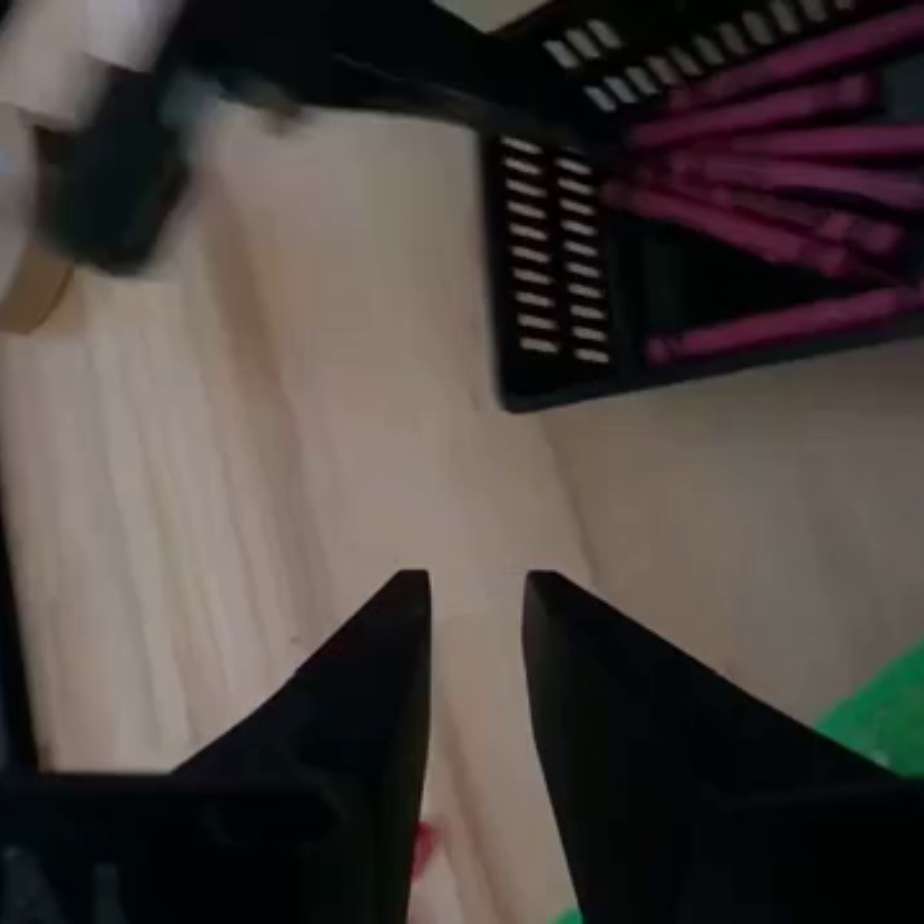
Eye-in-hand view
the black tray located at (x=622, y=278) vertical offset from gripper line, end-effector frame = 0.9 inches up.
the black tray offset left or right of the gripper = 2.3 inches right.
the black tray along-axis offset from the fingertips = 6.9 inches.
